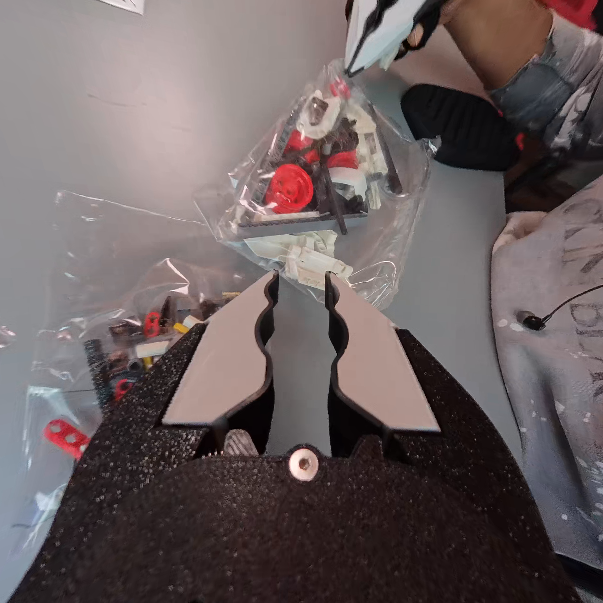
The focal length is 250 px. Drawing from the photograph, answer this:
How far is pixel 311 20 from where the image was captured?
33.2 cm

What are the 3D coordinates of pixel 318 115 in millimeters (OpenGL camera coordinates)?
(14, 149, -203)

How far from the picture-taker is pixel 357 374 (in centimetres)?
7.6

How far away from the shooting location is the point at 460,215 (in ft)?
0.97

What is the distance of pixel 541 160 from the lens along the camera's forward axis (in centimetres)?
67.9

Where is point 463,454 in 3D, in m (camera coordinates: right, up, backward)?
(0.037, -0.035, -0.057)

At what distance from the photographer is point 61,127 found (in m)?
0.18

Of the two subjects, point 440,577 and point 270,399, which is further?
point 270,399

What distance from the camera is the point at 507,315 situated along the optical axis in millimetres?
243

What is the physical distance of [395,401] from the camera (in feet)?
0.22

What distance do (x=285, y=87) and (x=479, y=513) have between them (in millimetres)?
354

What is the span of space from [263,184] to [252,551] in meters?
0.18

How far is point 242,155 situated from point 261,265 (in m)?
0.11

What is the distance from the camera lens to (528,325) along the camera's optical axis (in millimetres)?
227

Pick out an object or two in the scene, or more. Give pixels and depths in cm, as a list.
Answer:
- main bag [319,195]: 18.1 cm
- grey table [130,114]: 20.1 cm
- red wheel hub [289,189]: 17.3 cm

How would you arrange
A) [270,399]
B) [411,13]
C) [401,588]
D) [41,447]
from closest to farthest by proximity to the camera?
[401,588] → [270,399] → [41,447] → [411,13]

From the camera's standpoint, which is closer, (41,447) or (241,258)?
(41,447)

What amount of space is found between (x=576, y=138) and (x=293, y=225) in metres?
0.43
